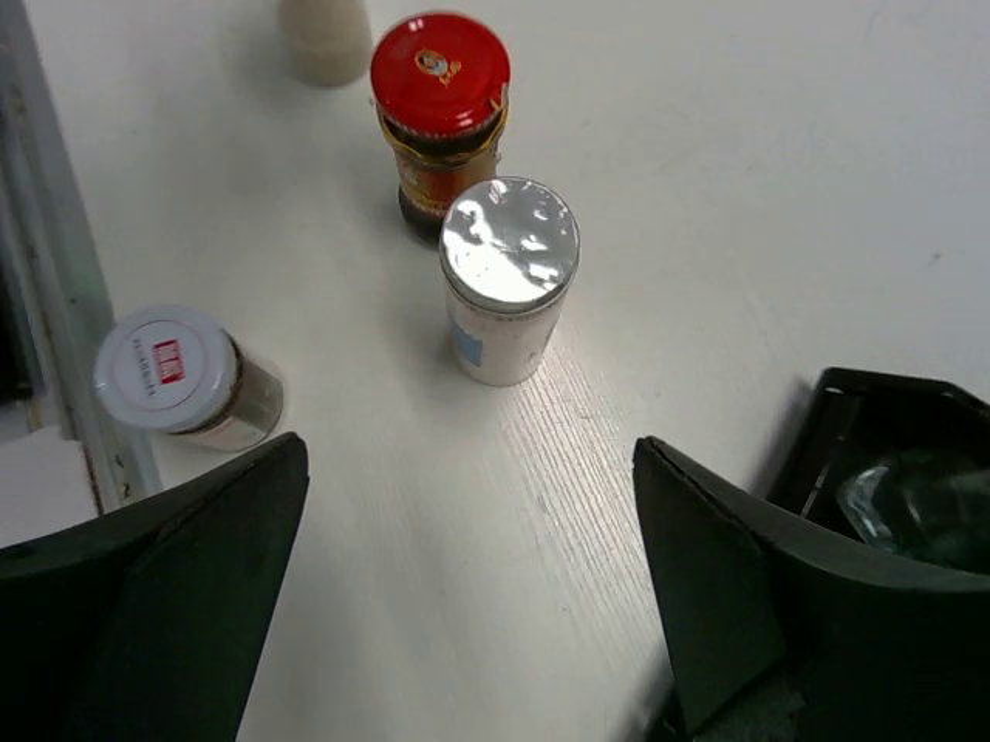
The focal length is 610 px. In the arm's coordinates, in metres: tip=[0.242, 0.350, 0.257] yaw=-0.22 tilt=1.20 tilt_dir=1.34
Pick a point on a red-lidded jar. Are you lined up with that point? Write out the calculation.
Red-lidded jar: pixel (441, 62)
Spot straight below the gripper: (467, 521)
Offset right in the picture ≈ -0.018 m
Offset up in the picture ≈ 0.198 m
Picture right, in the arm's axes = (cos(yaw), sin(yaw)) = (cos(-0.22), sin(-0.22)) = (0.976, -0.218)
Picture up, in the arm's axes = (-sin(yaw), cos(yaw)) = (0.218, 0.976)
Move = offset right × picture right + offset up × picture up = -0.018 × (0.976, -0.218) + 0.198 × (0.218, 0.976) = (0.026, 0.197) m
Goal = tip + move = (0.242, 0.350) + (0.026, 0.197) = (0.268, 0.547) m
Length of the move = √(0.026² + 0.197²) = 0.199 m
Lined up (within 0.02 m)? 0.199 ≥ 0.02, so no
